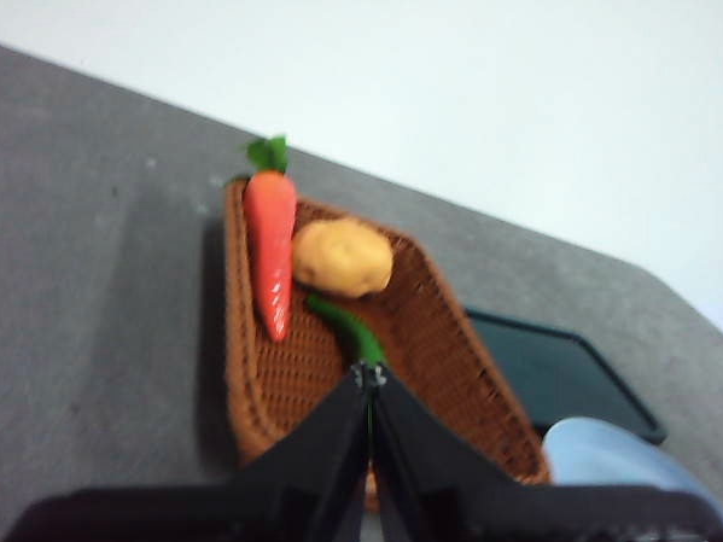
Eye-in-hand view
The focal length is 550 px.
Prompt: Depth-wise, which is further back, point (x=622, y=108) or point (x=668, y=194)?
Response: point (x=668, y=194)

Prompt: Point (x=645, y=152) closer than point (x=412, y=310)? (yes/no)
Response: no

Prompt: Tell me if point (x=415, y=93) is nearer to the camera than 40 cm. (yes/no)
Response: no

Prompt: the depth at point (x=291, y=110) (centimetres)?
Response: 76.6

